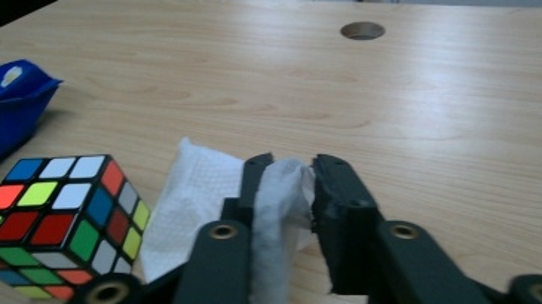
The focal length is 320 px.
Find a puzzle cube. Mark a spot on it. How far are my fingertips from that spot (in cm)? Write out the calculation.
Where the fingertips would meet: at (293, 180), depth ≈ 11.2 cm
Puzzle cube: at (51, 235), depth ≈ 13.9 cm
Forward = object depth - fingertip depth = 13.9 - 11.2 = 2.7 cm
Right of the fingertips ≈ -10.3 cm
Down from the fingertips ≈ 2.5 cm
Straight-line distance = sqrt(forward^2 + right^2 + down^2) = sqrt(2.7^2 + (-10.3)^2 + 2.5^2) = 10.9 cm
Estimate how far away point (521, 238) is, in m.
0.175
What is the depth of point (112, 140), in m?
0.274
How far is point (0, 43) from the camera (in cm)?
45.9
